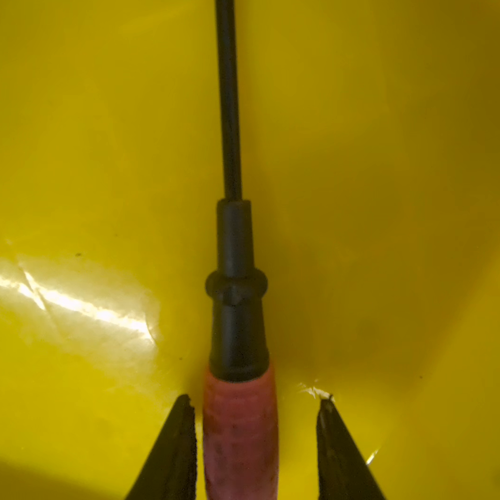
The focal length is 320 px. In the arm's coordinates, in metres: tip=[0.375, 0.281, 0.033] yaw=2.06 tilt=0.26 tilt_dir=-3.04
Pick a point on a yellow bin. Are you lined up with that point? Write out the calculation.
Yellow bin: pixel (33, 130)
Spot straight below the gripper: (272, 414)
Gap right in the picture ~ -0.057 m
Gap up in the picture ~ 0.076 m
Picture right, in the arm's axes = (cos(yaw), sin(yaw)) = (cos(2.06), sin(2.06)) = (-0.470, 0.883)
Picture up, in the arm's axes = (-sin(yaw), cos(yaw)) = (-0.883, -0.470)
Move = gap right * picture right + gap up * picture up = -0.057 * (-0.470, 0.883) + 0.076 * (-0.883, -0.470) = (-0.040, -0.086) m
New position = tip + move = (0.375, 0.281) + (-0.040, -0.086) = (0.335, 0.195) m
Distance to move = sqrt((-0.040)**2 + (-0.086)**2) = 0.095 m
Lined up (within 0.02 m)? 0.095 >= 0.02, so no
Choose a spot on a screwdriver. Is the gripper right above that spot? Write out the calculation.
Screwdriver: pixel (240, 424)
Spot straight below the gripper: (272, 414)
Gap right in the picture ~ -0.010 m
Gap up in the picture ~ 0.007 m, after correcting for the viewing angle (in raw pixels, the point is below the landing spot)
Picture right, in the arm's axes = (cos(yaw), sin(yaw)) = (cos(2.06), sin(2.06)) = (-0.470, 0.883)
Picture up, in the arm's axes = (-sin(yaw), cos(yaw)) = (-0.883, -0.470)
Move = gap right * picture right + gap up * picture up = -0.010 * (-0.470, 0.883) + 0.007 * (-0.883, -0.470) = (-0.001, -0.012) m
New position = tip + move = (0.375, 0.281) + (-0.001, -0.012) = (0.374, 0.269) m
Distance to move = sqrt((-0.001)**2 + (-0.012)**2) = 0.012 m
Lined up (within 0.02 m)? 0.012 < 0.02, so yes
